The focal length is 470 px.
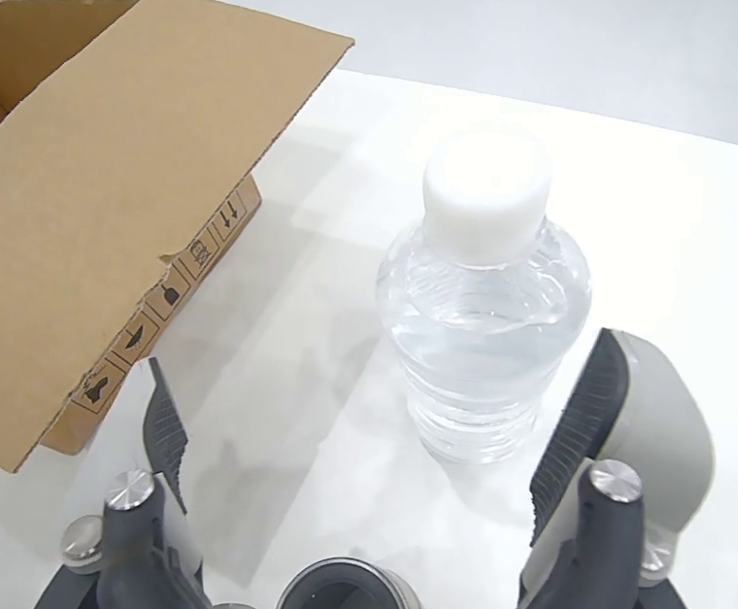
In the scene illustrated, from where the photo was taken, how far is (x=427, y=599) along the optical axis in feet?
0.726

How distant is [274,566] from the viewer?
240 mm

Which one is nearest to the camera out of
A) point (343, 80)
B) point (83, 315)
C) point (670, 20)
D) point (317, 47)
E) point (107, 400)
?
point (83, 315)

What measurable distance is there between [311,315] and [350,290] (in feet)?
0.101

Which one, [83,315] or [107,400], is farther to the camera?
[107,400]

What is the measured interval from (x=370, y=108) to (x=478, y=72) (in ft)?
4.051

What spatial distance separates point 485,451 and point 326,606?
0.320 feet

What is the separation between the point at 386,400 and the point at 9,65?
417mm

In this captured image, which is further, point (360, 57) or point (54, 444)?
point (360, 57)

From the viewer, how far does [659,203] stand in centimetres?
31.4

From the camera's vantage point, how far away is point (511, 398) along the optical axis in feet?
0.533

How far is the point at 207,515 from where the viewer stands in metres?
0.260

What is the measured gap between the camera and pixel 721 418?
240 mm

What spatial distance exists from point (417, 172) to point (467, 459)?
22.1 centimetres

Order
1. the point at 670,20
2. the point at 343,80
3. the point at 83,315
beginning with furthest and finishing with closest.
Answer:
the point at 670,20
the point at 343,80
the point at 83,315

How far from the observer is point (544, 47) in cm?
149.5

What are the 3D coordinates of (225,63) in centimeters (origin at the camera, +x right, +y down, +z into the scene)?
(-6.7, -10.9, 21.8)

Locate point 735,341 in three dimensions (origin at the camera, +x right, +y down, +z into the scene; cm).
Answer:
(20.6, 2.3, 25.9)

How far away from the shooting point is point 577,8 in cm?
158.0

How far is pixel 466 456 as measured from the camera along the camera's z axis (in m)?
0.236

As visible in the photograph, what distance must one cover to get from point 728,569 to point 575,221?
0.208 meters

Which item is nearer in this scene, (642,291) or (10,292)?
(10,292)

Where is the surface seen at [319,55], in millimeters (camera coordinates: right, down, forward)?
(-23, -112, 217)
